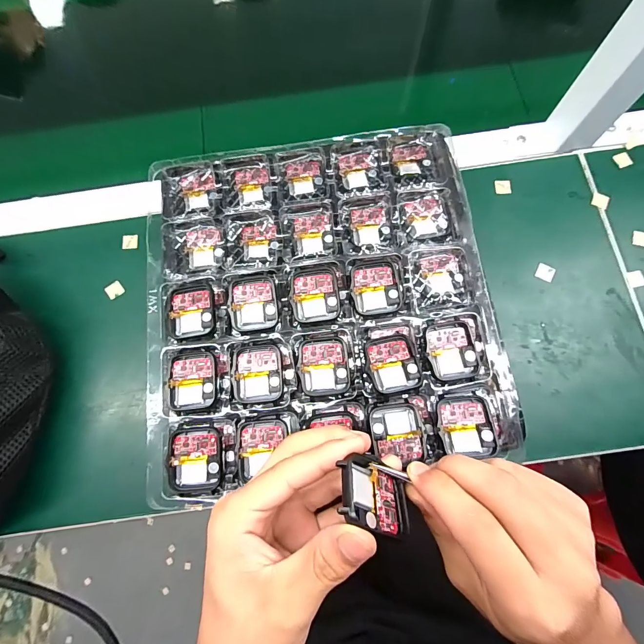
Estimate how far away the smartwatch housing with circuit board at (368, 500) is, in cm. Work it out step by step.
Endpoints: (372, 455), (372, 533)
True size ≈ 4.1 cm
Apparent size = 533 − 455 = 78 px
Focal length ≈ 350 px
Distance from the camera = focal length × true size ÷ apparent size = 350 × 4.1 ÷ 78 = 18.4 cm
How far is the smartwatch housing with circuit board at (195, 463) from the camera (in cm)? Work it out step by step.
Endpoints: (195, 428), (195, 491)
True size ≈ 4.5 cm
Apparent size = 491 − 428 = 63 px
Distance from the camera = focal length × true size ÷ apparent size = 350 × 4.5 ÷ 63 = 25.0 cm
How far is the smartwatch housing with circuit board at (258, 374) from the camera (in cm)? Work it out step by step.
Endpoints: (259, 346), (258, 403)
True size ≈ 4.3 cm
Apparent size = √((259 − 258)² + (403 − 346)²) = 57 px
Distance from the camera = focal length × true size ÷ apparent size = 350 × 4.3 ÷ 57 = 26.4 cm
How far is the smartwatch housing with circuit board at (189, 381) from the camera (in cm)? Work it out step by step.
Endpoints: (193, 353), (193, 410)
True size ≈ 4.3 cm
Apparent size = 410 − 353 = 57 px
Distance from the camera = focal length × true size ÷ apparent size = 350 × 4.3 ÷ 57 = 26.4 cm
